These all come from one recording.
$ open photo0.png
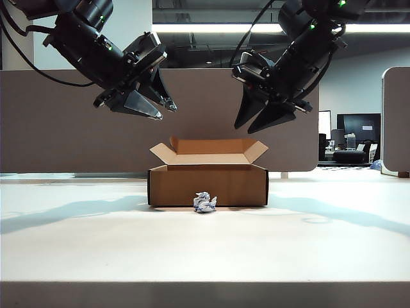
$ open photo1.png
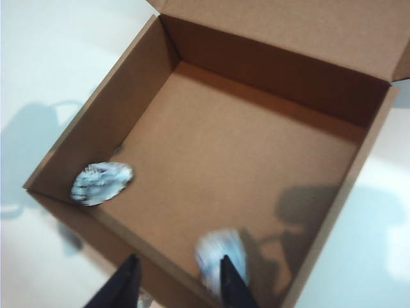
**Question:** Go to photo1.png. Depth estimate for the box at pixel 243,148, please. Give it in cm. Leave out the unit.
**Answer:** 25.6

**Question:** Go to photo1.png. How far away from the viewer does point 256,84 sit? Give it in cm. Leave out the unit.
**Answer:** 27.0

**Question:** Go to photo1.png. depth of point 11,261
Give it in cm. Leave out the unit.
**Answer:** 28.1

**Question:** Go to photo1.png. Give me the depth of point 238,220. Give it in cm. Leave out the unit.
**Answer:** 23.3

